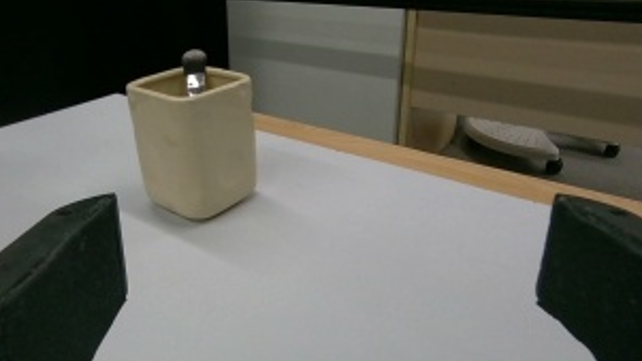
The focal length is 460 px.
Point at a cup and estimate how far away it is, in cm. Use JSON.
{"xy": [193, 142], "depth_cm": 34.1}
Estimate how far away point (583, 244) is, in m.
0.08
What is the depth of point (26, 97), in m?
1.16
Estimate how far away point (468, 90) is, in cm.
144.6
